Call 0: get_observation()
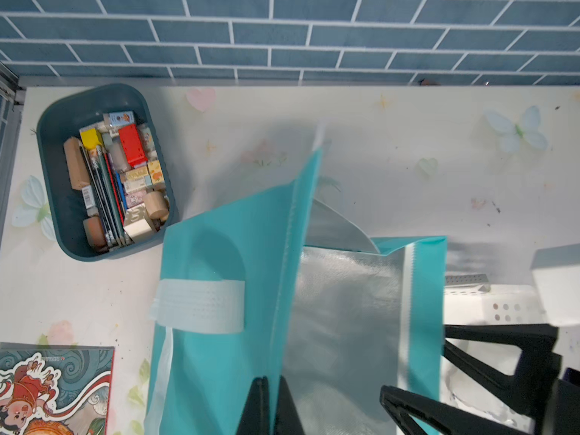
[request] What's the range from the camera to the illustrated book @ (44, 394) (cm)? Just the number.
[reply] 31.6
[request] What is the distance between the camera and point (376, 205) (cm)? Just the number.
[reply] 45.0
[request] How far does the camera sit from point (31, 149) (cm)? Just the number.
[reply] 40.8
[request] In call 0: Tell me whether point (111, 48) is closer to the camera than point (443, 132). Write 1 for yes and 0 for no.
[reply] 1
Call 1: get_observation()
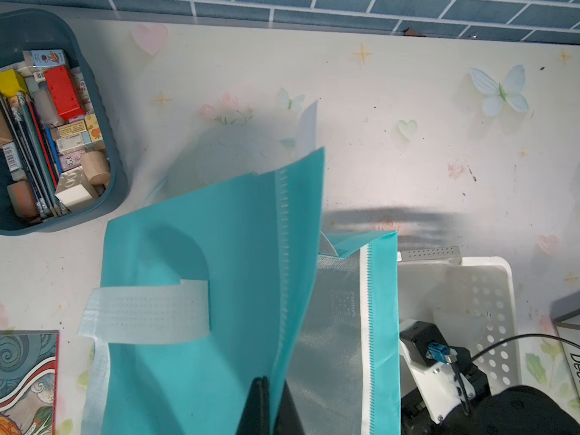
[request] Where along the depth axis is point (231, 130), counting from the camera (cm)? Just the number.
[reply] 38.7
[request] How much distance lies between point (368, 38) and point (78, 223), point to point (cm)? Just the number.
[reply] 51.3
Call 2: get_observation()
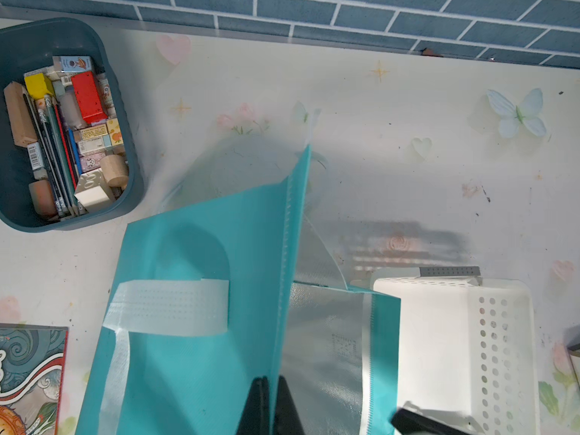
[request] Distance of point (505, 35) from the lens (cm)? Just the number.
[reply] 47.2
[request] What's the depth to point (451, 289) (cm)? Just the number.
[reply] 40.9
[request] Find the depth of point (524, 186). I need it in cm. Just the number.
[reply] 46.5
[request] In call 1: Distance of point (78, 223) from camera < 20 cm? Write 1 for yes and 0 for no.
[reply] 0
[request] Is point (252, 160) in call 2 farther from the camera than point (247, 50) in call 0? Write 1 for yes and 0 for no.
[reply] 0
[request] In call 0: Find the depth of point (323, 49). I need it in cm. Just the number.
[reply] 46.2
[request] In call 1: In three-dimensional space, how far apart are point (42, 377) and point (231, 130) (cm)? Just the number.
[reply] 40.1
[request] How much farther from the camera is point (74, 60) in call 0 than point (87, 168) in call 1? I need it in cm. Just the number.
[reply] 14.3
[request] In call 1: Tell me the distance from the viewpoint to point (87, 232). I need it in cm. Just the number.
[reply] 32.6
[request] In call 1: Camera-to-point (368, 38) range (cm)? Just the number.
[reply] 45.4
